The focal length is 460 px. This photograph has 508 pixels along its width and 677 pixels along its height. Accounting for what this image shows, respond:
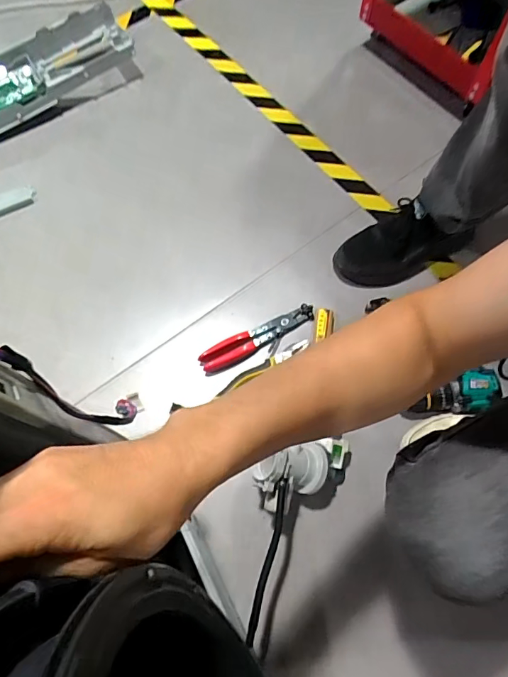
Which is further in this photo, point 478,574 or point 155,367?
point 155,367

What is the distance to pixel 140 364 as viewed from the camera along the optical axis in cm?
79.4

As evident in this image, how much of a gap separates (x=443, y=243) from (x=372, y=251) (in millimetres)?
118

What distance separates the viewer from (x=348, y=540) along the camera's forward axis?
0.693 metres

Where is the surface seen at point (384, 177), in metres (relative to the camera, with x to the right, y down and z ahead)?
(0.372, -0.462, 1.305)

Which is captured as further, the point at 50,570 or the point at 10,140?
the point at 10,140

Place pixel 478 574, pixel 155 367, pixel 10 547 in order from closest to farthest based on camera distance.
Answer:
pixel 10 547, pixel 478 574, pixel 155 367

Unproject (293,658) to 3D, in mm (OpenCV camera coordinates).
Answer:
(54, 441, 629)

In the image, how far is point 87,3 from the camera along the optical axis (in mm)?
1203

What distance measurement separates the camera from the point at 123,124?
3.301 feet

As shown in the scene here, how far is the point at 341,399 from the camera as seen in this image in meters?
0.324

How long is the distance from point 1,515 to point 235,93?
1.033 meters

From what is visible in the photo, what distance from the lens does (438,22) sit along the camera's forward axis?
1065mm

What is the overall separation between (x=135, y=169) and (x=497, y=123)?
773 millimetres

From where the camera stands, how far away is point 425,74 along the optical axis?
1.063 meters

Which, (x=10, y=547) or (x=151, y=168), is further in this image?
(x=151, y=168)

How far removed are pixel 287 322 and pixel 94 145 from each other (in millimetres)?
609

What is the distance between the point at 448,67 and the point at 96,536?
122.9 cm

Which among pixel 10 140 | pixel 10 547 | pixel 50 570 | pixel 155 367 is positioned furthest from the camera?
pixel 10 140

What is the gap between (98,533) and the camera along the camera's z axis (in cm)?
21.5

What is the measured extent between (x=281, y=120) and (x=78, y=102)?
469 millimetres

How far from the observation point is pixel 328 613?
2.131 ft

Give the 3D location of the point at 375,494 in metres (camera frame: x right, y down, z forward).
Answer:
(0.191, 0.245, 0.717)
